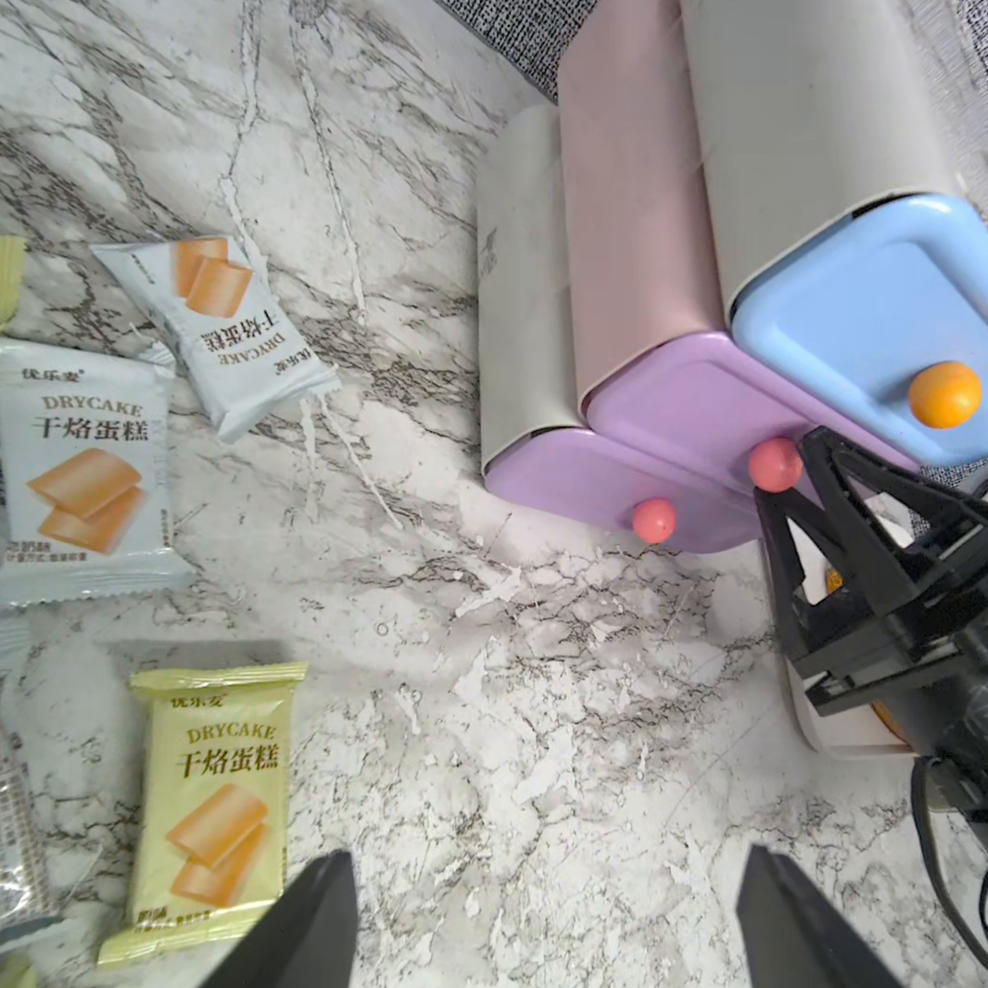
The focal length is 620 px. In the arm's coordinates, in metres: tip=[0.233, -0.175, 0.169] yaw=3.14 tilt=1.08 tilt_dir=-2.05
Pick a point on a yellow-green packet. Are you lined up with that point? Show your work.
Yellow-green packet: pixel (209, 870)
Spot straight below the gripper: (241, 860)
Offset right in the image ~ -0.008 m
Offset up in the image ~ -0.003 m
Image right, in the arm's axes = (cos(yaw), sin(yaw)) = (cos(3.14), sin(3.14)) = (-1.000, 0.002)
Image up, in the arm's axes = (-sin(yaw), cos(yaw)) = (-0.002, -1.000)
Move = offset right * image right + offset up * image up = -0.008 * (-1.000, 0.002) + (-0.003) * (-0.002, -1.000) = (0.008, 0.003) m
Goal = tip + move = (0.233, -0.175) + (0.008, 0.003) = (0.241, -0.172) m
Distance to move = sqrt(0.008**2 + 0.003**2) = 0.009 m
Lined up (within 0.02 m)? 0.009 < 0.02, so yes
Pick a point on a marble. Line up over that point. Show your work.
Marble: pixel (549, 758)
Spot straight below the gripper: (241, 860)
Offset right in the image ~ 0.139 m
Offset up in the image ~ 0.038 m
Image right, in the arm's axes = (cos(yaw), sin(yaw)) = (cos(3.14), sin(3.14)) = (-1.000, 0.002)
Image up, in the arm's axes = (-sin(yaw), cos(yaw)) = (-0.002, -1.000)
Move = offset right * image right + offset up * image up = 0.139 * (-1.000, 0.002) + 0.038 * (-0.002, -1.000) = (-0.139, -0.038) m
Goal = tip + move = (0.233, -0.175) + (-0.139, -0.038) = (0.094, -0.213) m
Distance to move = sqrt((-0.139)**2 + (-0.038)**2) = 0.144 m
Lined up already (within 0.02 m)? 0.144 >= 0.02, so no
